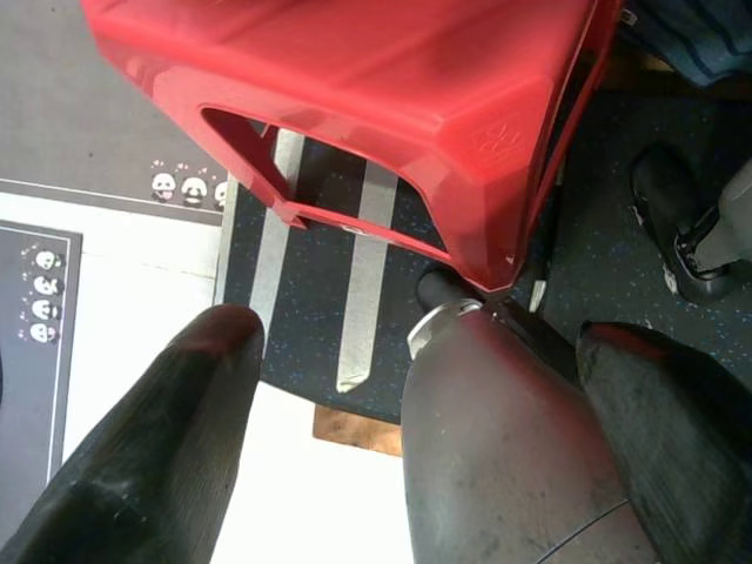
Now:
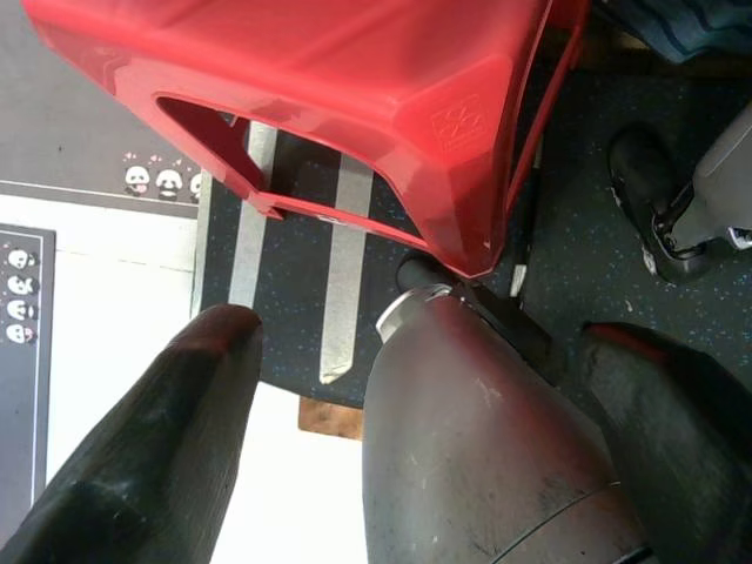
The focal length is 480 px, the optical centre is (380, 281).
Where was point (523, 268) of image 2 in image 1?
[543, 284]
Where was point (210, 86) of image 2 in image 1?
[258, 99]
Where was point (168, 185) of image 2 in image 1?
[193, 192]
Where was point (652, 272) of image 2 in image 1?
[673, 291]
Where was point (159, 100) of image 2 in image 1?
[203, 110]
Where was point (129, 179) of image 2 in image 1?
[156, 185]
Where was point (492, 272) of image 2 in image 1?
[512, 286]
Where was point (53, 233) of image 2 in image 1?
[80, 236]
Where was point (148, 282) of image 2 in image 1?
[170, 286]
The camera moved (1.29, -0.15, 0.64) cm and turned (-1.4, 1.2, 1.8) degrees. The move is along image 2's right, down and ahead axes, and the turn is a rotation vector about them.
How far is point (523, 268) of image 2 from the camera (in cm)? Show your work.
Match in image 1: (543, 284)
Lens distortion: small
Corrected for the turn = (543, 284) rotated by (1.4, -1.2, -1.8) degrees = (532, 267)
Parallax in x = 532 - 523 = 9 px, too small to triangulate
Depth ≈ 61.3 cm
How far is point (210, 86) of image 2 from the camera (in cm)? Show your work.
Match in image 1: (258, 99)
Lens distortion: small
Corrected for the turn = (258, 99) rotated by (1.4, -1.2, -1.8) degrees = (240, 89)
Parallax in x = 240 - 210 = 30 px
Pixels from centre = 240 - 380 = -140 px
Depth = (focal length × move right - pixels from centre × move ahead) / parallax = (480 × 1.29 - (-140) × 0.64) / 30 = (619.2 - (-89.6)) / 30 = 708.8 / 30 = 23.6 cm
